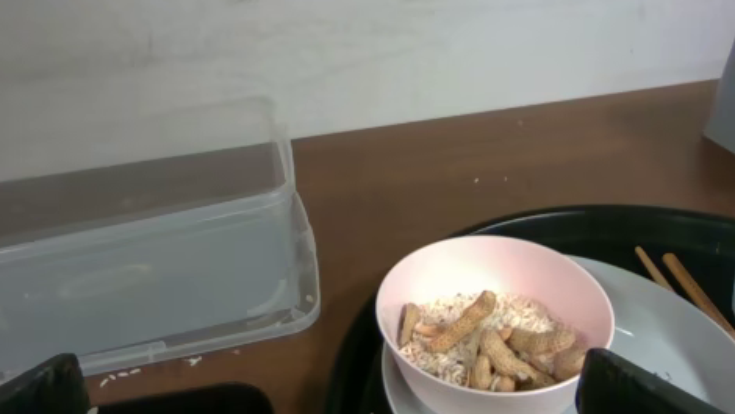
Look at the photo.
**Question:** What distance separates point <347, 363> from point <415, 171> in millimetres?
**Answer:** roughly 275 mm

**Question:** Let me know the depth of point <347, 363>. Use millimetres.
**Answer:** roughly 290 mm

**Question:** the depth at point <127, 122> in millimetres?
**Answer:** roughly 578 mm

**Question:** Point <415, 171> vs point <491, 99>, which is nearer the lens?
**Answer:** point <415, 171>

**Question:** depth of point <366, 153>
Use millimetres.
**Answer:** roughly 573 mm

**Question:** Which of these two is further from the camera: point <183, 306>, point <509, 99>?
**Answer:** point <509, 99>

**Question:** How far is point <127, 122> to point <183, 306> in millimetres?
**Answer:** roughly 345 mm

